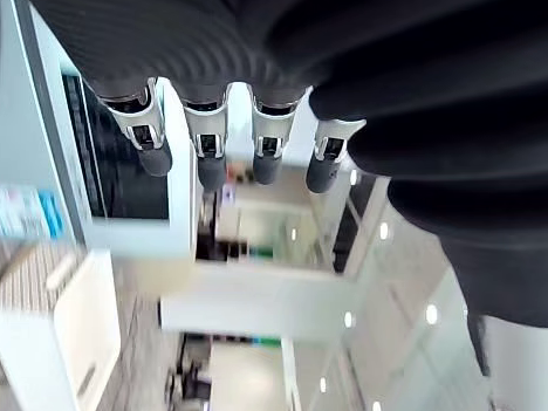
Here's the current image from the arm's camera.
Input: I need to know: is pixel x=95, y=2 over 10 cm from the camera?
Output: nope
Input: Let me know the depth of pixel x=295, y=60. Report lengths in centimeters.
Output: 6.5
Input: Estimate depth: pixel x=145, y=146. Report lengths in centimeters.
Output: 15.9
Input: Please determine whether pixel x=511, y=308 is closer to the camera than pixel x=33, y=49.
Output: yep
